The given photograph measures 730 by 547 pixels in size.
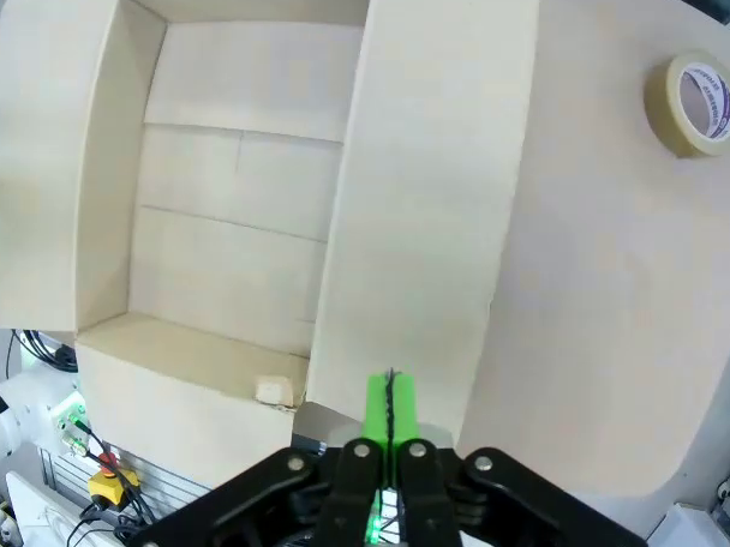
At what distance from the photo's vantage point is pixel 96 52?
0.313m

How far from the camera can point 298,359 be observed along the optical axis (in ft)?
1.421

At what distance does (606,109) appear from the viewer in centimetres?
36.1

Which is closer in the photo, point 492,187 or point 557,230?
point 492,187

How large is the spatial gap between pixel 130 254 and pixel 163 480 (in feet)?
1.576

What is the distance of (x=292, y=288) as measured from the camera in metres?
0.428

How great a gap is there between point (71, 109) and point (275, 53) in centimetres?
21.2

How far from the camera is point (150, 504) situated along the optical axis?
27.24 inches

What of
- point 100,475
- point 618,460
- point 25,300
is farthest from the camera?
point 100,475

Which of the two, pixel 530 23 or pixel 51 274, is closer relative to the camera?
pixel 530 23

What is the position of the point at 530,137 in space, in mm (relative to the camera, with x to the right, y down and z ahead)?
(158, -132, 378)

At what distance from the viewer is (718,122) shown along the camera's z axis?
1.049 ft

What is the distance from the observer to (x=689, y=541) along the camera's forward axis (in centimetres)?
110.1

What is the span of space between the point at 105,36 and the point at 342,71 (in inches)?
9.50

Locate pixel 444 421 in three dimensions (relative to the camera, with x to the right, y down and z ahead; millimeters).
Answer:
(65, 121, 332)

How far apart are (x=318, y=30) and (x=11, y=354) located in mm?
917

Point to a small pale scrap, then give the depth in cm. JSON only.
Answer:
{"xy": [270, 391], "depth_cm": 33.6}

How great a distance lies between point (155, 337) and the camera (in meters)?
0.407
